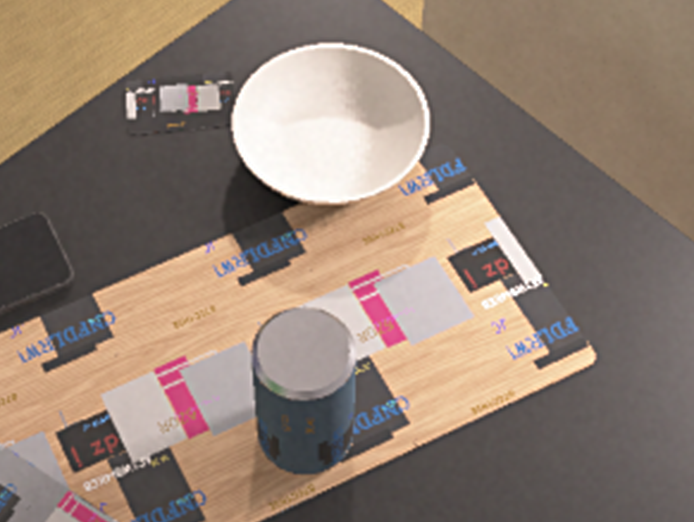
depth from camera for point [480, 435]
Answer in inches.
Approx. 42.9 inches
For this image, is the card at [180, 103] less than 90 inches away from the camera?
Yes
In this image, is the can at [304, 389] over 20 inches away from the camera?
Yes
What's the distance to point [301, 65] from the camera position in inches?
Approx. 48.0 inches
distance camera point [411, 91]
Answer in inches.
Approx. 47.3 inches
